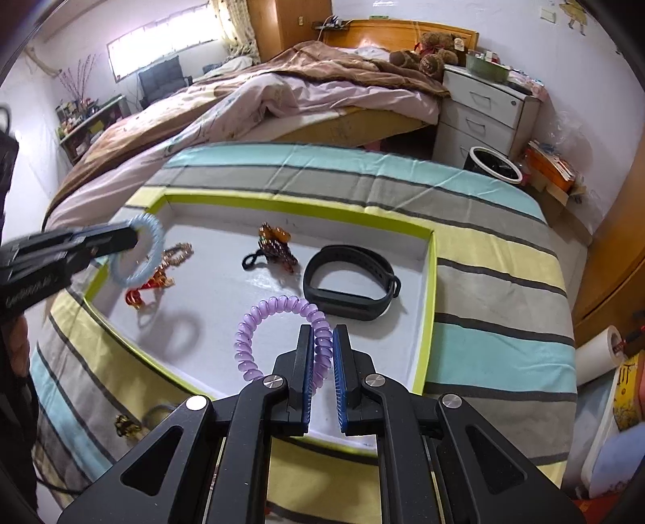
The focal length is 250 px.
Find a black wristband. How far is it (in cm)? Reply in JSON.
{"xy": [332, 302], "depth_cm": 15.5}
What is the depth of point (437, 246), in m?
0.198
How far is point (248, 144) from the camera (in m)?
0.332
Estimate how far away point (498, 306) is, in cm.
15.7
